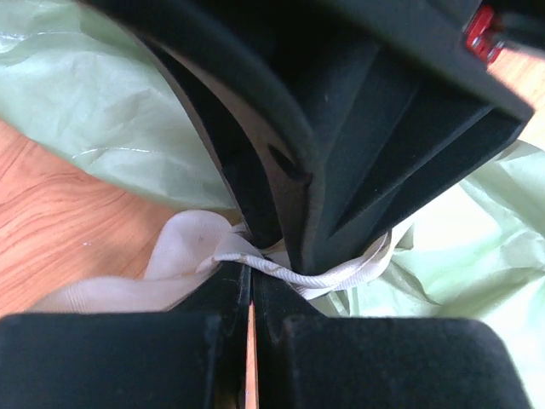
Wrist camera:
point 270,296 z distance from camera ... 9.3cm.
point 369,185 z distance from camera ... 8.8cm.
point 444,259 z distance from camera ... 16.8cm.
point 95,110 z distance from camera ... 13.9cm.
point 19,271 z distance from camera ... 16.6cm.
